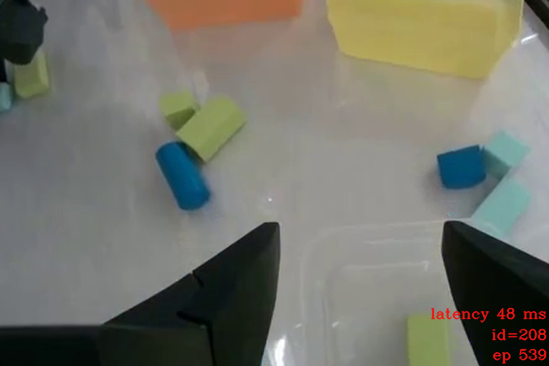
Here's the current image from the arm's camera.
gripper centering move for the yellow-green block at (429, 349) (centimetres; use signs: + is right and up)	(5.8, -16.0)
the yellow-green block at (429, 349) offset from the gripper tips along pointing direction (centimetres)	12.8
